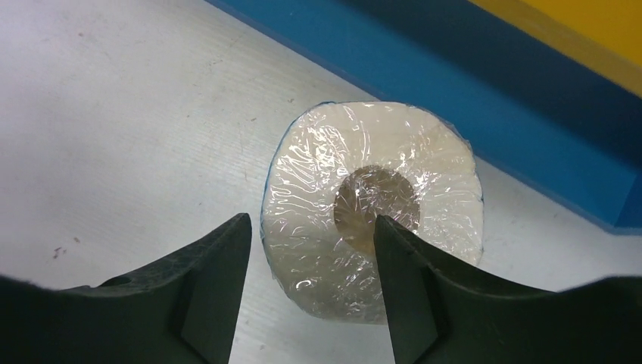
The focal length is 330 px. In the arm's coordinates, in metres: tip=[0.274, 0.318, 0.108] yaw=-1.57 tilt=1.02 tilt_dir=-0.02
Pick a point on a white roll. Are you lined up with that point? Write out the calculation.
White roll: at (373, 159)
Going straight down, the gripper lands at: (311, 221)
Error right in the image: about 0.028 m
Error up in the image: about 0.027 m
Image right, in the arm's axes = (cos(yaw), sin(yaw)) = (cos(-1.57), sin(-1.57)) = (0.001, -1.000)
Image up, in the arm's axes = (-sin(yaw), cos(yaw)) = (1.000, 0.001)
Move = error right * image right + error up * image up = 0.028 * (0.001, -1.000) + 0.027 * (1.000, 0.001) = (0.027, -0.028) m
Goal = tip + move = (0.274, 0.318) + (0.027, -0.028) = (0.301, 0.290) m
Length of the move = sqrt(0.027^2 + (-0.028)^2) = 0.039 m
Lined up (within 0.02 m)? 0.039 >= 0.02, so no
